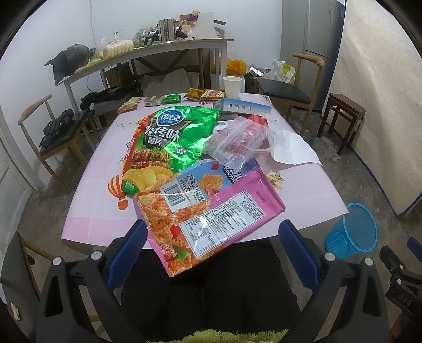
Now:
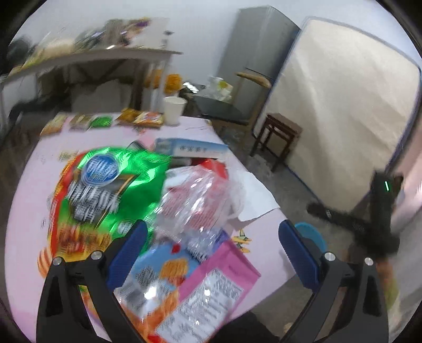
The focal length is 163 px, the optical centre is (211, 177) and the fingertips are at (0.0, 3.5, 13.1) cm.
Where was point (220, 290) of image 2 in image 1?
[244, 208]
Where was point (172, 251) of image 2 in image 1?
[211, 168]
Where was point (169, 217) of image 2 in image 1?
[213, 145]
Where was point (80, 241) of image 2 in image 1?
[148, 159]
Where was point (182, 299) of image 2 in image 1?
[211, 208]
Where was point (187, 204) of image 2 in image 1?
[227, 137]
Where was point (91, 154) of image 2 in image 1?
[163, 110]
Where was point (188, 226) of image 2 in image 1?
[225, 151]
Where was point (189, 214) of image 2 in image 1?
[226, 142]
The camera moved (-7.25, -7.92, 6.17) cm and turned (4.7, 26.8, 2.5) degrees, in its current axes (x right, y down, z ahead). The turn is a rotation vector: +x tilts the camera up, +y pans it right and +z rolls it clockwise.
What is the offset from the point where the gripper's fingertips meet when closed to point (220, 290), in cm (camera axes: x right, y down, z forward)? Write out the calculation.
Match in image 1: (244, 208)
Lens distortion: too large to triangulate
Depth by eye ≈ 17.5 cm
Right of the camera ≈ 1.2 cm
Down from the camera ≈ 14.6 cm
From the fingertips = (right, down, depth) − fingertips = (1.2, 14.6, 17.5) − (0.0, 3.5, 13.1) = (1.2, 11.1, 4.4) cm
Between the fingers? no
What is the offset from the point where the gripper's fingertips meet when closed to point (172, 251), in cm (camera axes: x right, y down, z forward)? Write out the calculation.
Match in image 1: (211, 168)
Lens distortion: too large to triangulate
Depth by eye ≈ 17.6 cm
Right of the camera ≈ -4.6 cm
Down from the camera ≈ 8.8 cm
From the fingertips = (right, down, depth) − fingertips = (-4.6, 8.8, 17.6) − (0.0, 3.5, 13.1) = (-4.6, 5.3, 4.5) cm
Between the fingers? no
